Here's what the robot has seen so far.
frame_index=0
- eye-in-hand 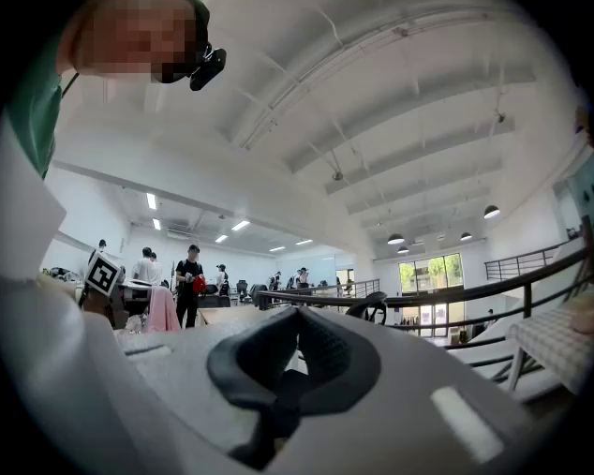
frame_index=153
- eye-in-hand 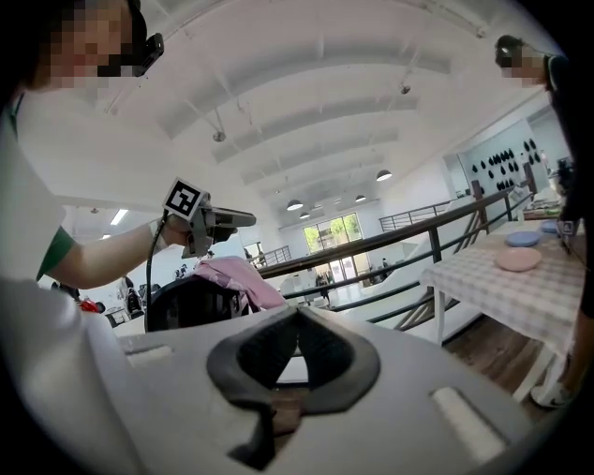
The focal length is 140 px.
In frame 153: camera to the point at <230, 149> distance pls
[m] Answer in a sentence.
I'd say 3.18 m.
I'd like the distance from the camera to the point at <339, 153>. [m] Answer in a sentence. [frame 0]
Its depth is about 2.93 m.
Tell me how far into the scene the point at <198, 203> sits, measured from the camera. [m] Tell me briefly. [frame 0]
About 1.75 m from the camera.
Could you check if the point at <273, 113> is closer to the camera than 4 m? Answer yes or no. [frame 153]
yes
